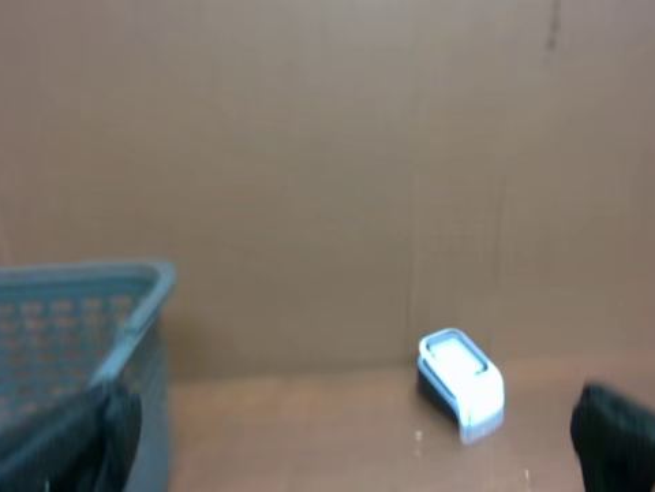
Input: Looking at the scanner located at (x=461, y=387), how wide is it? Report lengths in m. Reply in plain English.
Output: In reality, the scanner located at (x=461, y=387) is 0.106 meters wide.
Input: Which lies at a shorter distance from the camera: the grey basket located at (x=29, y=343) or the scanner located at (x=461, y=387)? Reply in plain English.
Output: When the grey basket located at (x=29, y=343) and the scanner located at (x=461, y=387) are compared by distance to the camera, the closer is the grey basket.
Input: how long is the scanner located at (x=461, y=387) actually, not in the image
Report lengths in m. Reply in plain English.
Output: The object referred to as the scanner located at (x=461, y=387) is roughly 0.165 meters long.
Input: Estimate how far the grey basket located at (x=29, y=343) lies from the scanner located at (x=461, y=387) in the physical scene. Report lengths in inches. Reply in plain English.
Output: The distance of the scanner located at (x=461, y=387) from the grey basket located at (x=29, y=343) is about 22.1 inches.
